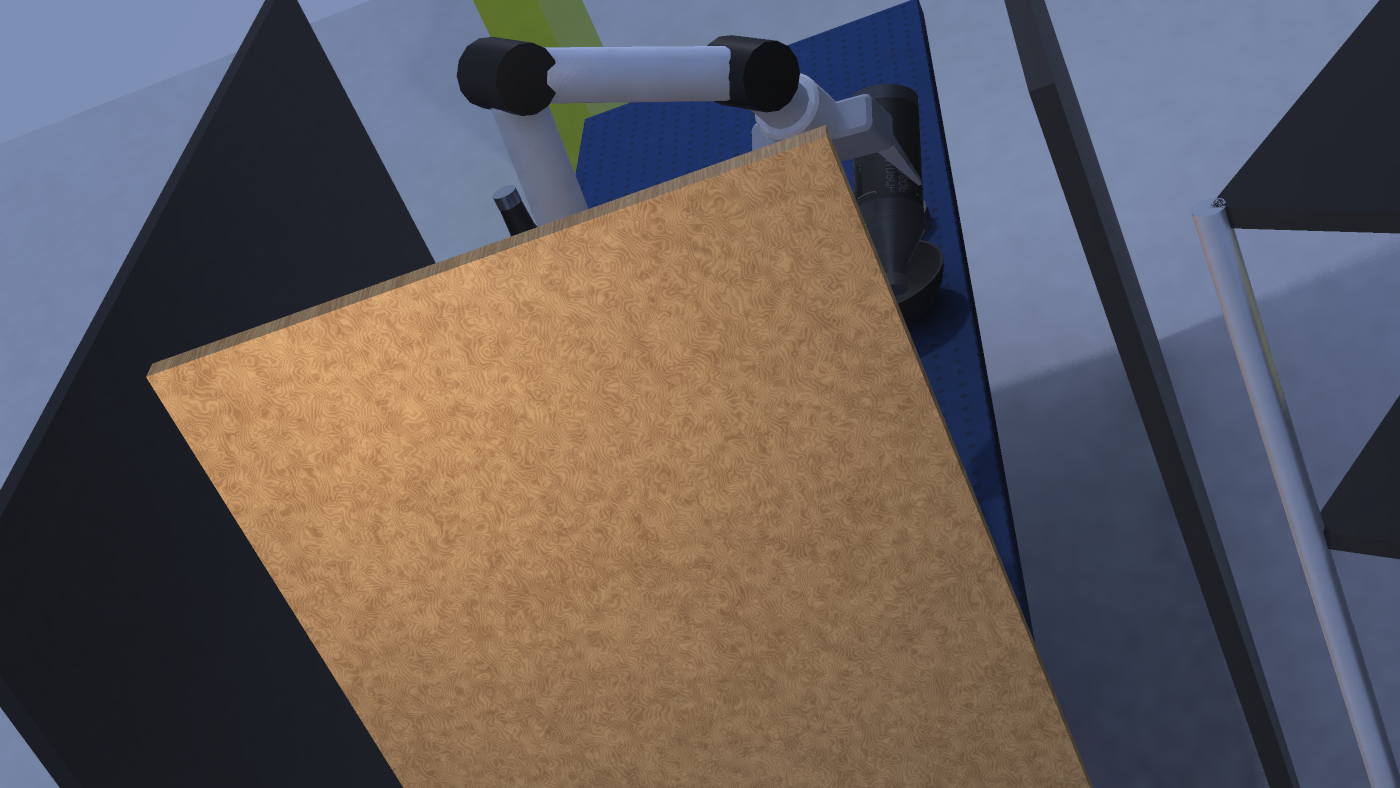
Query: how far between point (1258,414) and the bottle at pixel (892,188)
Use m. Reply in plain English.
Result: Around 0.84 metres, point to point.
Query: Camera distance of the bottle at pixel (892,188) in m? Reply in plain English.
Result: I'd estimate 2.09 metres.
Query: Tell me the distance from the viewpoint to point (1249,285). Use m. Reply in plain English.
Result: Estimated at 1.25 metres.
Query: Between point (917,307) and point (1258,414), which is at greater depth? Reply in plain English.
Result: Point (917,307) lies farther out.
